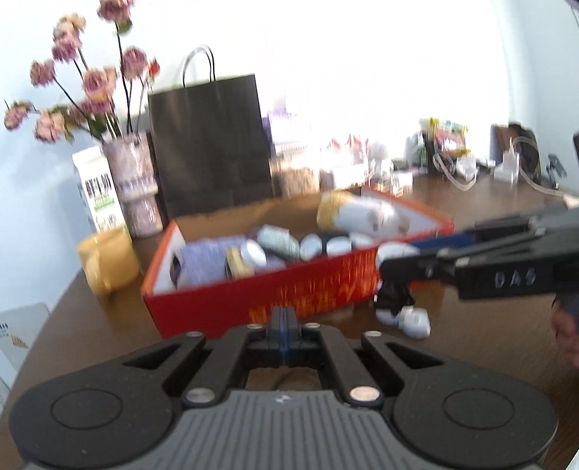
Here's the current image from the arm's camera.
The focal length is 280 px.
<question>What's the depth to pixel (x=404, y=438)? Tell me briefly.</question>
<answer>Looks like 4.2 cm.</answer>
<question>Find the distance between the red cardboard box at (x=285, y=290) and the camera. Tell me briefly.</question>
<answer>Looks like 24.3 cm.</answer>
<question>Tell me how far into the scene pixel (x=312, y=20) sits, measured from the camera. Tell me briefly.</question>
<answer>Depth: 63.8 cm.</answer>
